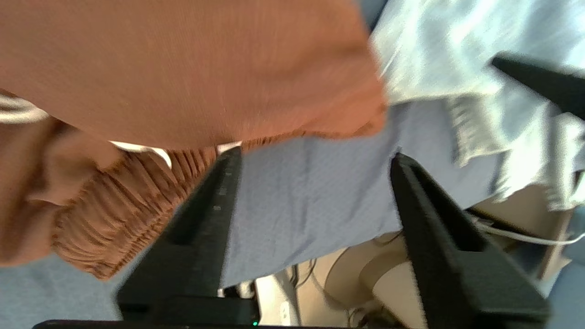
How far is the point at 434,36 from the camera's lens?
0.247m

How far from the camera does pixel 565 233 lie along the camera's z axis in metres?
0.921

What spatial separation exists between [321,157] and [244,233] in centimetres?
9.3

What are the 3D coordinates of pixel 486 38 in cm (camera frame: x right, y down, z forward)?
(19.0, -12.7, 28.8)

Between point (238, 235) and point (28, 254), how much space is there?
13.3 centimetres

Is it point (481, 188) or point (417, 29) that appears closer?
point (417, 29)

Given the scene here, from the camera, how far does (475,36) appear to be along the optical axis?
0.277m

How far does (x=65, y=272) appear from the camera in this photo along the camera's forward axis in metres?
0.199

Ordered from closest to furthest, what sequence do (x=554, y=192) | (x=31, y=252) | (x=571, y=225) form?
(x=31, y=252) < (x=554, y=192) < (x=571, y=225)

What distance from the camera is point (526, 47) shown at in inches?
13.03

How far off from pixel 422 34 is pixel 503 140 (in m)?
0.198

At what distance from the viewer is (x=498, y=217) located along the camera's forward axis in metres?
1.092

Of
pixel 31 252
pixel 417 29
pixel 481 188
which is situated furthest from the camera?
pixel 481 188

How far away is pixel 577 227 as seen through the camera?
901 millimetres

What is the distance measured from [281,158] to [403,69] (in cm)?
12.2

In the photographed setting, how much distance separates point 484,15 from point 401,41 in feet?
0.366

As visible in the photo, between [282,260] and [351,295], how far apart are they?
103.7 centimetres

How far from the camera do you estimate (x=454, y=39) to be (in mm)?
257

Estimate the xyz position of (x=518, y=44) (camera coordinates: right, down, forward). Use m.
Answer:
(0.250, -0.137, 0.325)

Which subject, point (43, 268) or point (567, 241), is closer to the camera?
point (43, 268)

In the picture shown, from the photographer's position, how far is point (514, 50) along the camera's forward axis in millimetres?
324

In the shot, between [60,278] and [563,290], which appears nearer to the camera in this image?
[60,278]

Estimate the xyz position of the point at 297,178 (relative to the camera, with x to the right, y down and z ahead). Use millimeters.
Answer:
(5, 9, 257)
